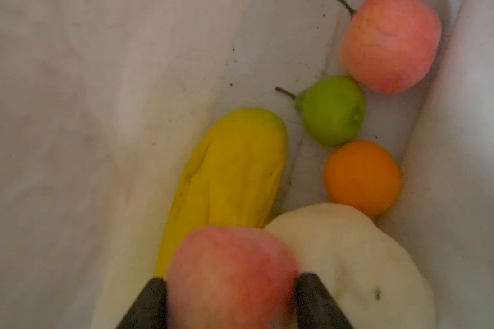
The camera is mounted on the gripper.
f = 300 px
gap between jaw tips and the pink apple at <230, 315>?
Roughly 1.8cm.
